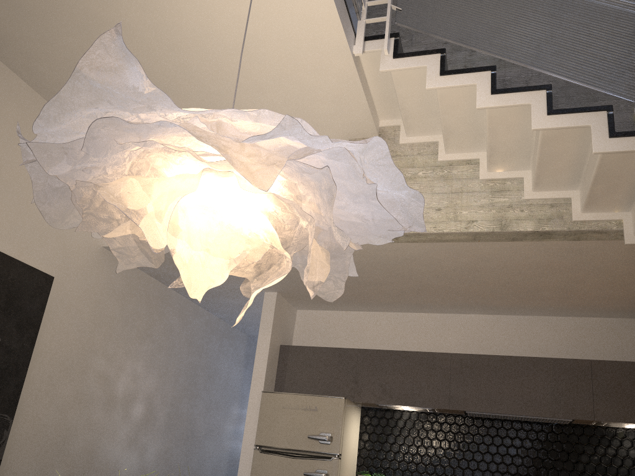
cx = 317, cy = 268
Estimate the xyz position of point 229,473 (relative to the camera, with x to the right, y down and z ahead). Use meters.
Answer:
(-1.18, 2.73, 7.30)

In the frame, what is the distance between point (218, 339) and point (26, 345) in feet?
10.1

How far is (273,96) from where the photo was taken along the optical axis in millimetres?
3952

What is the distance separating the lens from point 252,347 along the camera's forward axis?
8010 mm

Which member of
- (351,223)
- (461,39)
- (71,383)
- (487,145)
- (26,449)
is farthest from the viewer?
(71,383)

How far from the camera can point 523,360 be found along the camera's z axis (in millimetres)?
5007

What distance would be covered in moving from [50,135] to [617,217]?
3.34 metres

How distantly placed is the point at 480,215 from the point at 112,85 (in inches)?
119

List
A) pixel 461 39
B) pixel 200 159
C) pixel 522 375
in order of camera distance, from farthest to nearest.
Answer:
pixel 522 375 > pixel 461 39 > pixel 200 159

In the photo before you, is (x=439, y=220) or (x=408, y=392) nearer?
(x=439, y=220)

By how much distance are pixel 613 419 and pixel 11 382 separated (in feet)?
15.7

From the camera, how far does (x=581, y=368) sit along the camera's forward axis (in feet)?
15.9

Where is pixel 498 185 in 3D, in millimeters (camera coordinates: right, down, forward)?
(1267, -583, 3849)

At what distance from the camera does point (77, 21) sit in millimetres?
3452

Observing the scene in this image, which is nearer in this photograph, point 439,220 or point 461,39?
point 461,39

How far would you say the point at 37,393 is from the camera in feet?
13.9

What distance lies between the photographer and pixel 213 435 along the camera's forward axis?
6.88 meters

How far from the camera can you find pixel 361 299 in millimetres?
5586

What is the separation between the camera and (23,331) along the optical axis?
4062 millimetres

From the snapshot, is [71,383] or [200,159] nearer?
[200,159]

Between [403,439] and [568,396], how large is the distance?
5.17 ft

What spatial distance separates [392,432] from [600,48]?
382cm

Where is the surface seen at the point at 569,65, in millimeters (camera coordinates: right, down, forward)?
(1387, -1117, 3022)
